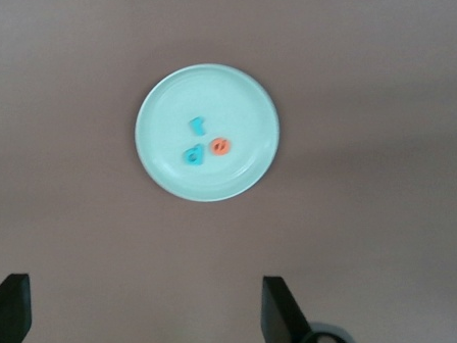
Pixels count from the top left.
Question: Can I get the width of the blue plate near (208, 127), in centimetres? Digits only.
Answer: 19.9

